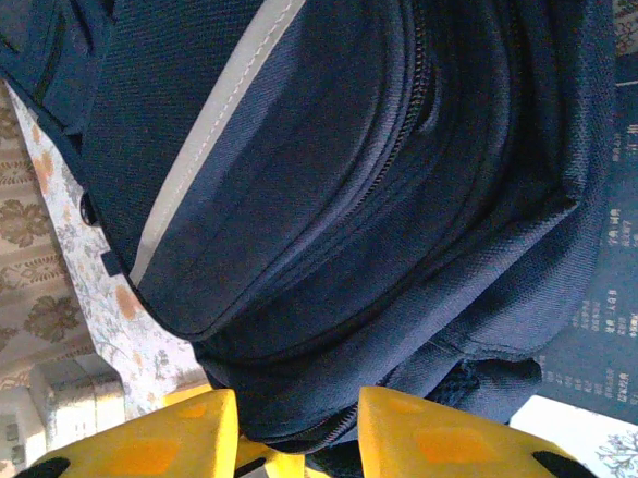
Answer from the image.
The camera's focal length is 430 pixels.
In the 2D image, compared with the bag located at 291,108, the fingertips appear lower.
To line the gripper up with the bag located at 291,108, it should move 0.1 cm left and 5.4 cm up.
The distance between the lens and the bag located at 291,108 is 13.2 cm.
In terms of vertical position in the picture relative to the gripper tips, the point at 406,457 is further down.
